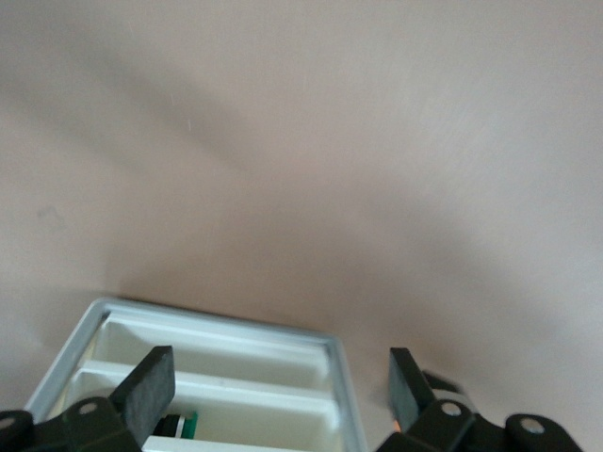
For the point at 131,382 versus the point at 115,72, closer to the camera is the point at 131,382.
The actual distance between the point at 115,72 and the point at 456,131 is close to 30.9 centimetres.
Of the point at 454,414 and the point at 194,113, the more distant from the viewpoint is the point at 194,113.
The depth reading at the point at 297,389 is 38.0 centimetres.
